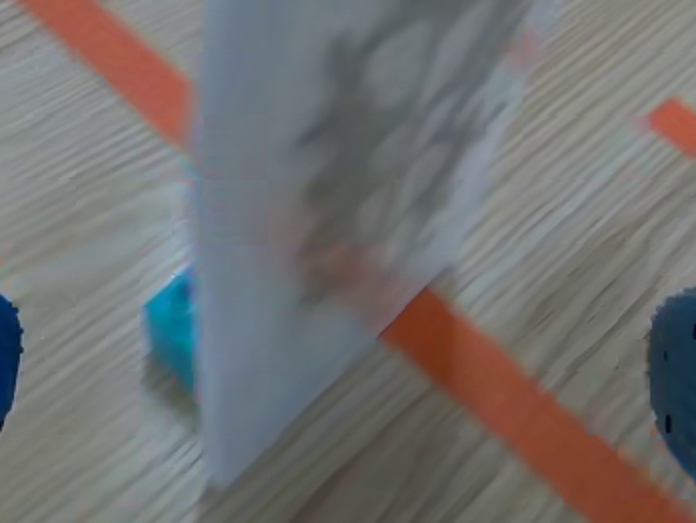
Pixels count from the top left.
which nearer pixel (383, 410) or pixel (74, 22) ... pixel (383, 410)
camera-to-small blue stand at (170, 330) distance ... 17.3 cm
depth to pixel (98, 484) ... 15.8 cm
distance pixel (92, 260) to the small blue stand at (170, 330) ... 3.3 cm
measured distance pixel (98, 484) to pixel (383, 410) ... 6.4 cm
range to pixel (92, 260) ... 18.9 cm
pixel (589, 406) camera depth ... 18.7 cm
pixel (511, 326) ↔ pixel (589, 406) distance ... 2.6 cm
